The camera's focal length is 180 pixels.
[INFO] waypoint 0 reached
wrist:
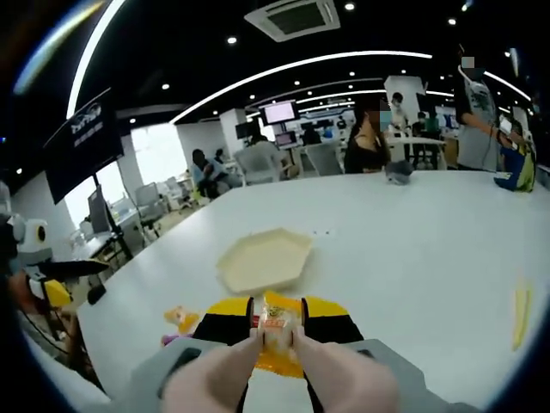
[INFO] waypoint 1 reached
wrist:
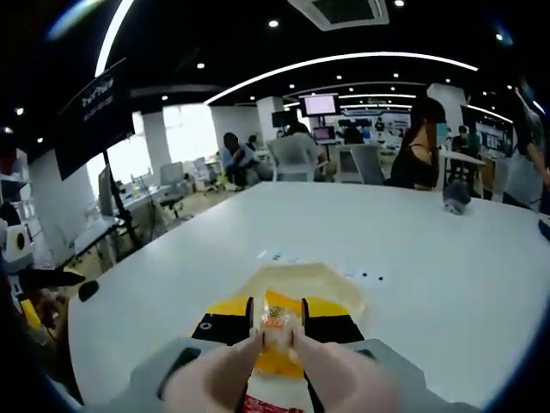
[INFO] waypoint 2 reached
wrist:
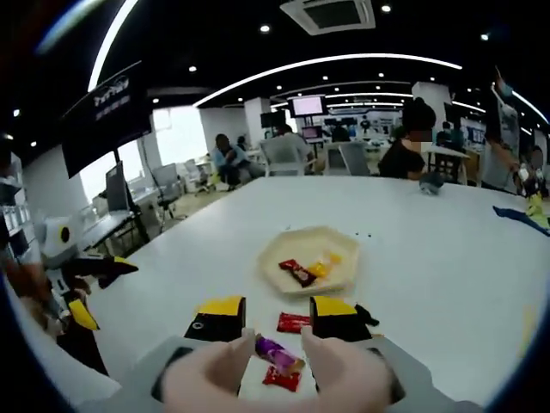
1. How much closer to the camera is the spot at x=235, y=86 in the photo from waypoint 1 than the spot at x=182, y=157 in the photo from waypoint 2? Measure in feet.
3.1
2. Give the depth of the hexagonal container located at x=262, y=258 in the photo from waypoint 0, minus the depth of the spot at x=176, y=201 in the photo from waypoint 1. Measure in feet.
-6.3
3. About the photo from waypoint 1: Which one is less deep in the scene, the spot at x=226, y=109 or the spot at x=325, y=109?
spot at x=325, y=109
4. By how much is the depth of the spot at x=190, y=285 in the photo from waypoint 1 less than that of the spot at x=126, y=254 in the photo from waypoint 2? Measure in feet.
5.4
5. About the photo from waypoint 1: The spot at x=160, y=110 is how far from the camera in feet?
11.8
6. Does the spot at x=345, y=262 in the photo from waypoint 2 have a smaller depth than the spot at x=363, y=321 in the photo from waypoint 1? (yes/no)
no
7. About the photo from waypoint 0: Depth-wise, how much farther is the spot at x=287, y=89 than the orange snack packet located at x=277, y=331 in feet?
15.2
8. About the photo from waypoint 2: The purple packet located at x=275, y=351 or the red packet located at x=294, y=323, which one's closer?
purple packet
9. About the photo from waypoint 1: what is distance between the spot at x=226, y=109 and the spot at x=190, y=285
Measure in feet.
20.5
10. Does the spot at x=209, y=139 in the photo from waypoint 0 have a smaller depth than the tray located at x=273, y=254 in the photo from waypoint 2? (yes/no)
no
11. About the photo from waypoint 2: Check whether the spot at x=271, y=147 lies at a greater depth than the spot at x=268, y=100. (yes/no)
no
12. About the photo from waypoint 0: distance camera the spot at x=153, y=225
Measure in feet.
7.5
